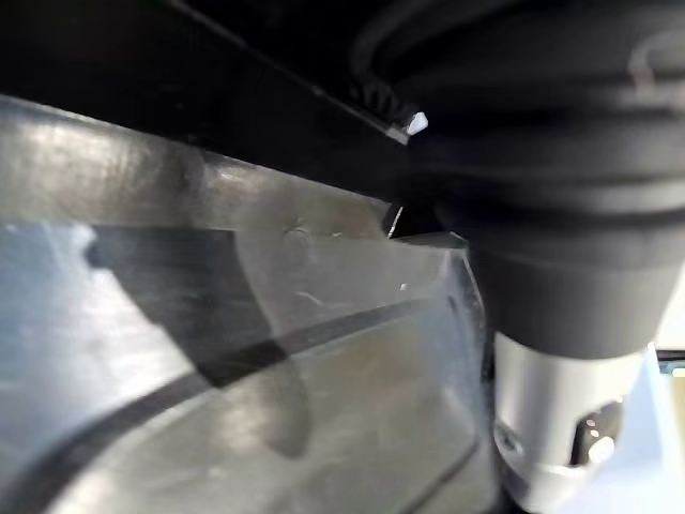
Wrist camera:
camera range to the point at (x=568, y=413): 6.4 cm
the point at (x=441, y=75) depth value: 4.9 cm
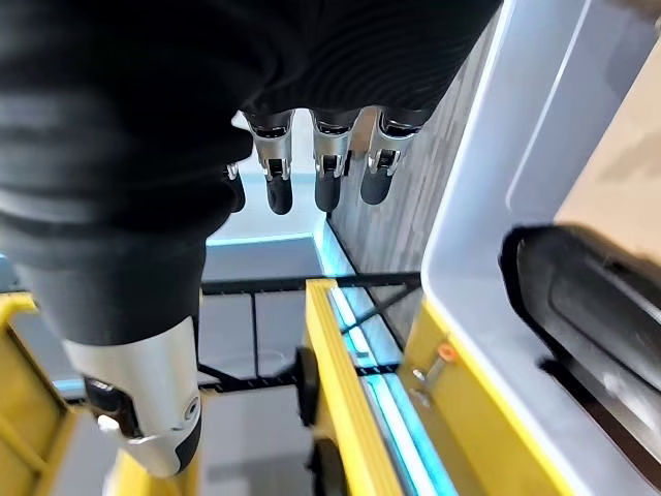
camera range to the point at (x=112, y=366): 6.3 cm
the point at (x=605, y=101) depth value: 38.0 cm
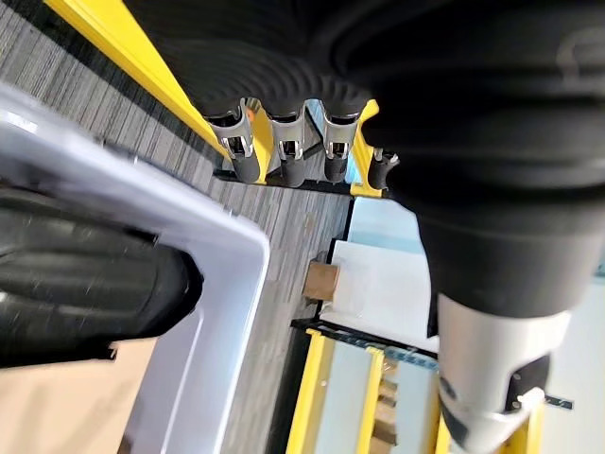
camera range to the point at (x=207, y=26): 6.3 cm
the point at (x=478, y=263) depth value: 6.1 cm
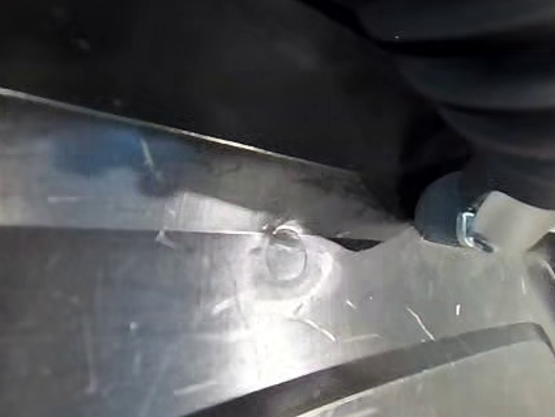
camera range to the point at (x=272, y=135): 9.7 cm
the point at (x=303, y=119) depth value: 9.7 cm
